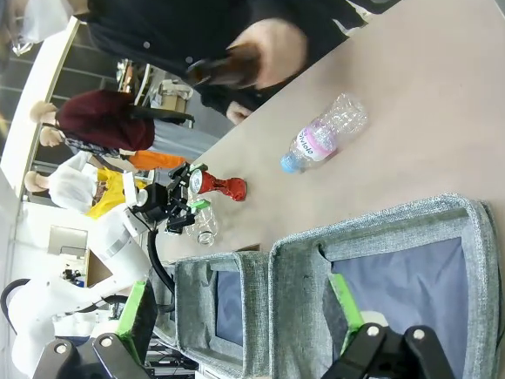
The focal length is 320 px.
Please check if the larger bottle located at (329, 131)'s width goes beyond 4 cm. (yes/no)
Yes
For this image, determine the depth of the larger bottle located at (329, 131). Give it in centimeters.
43.2 cm
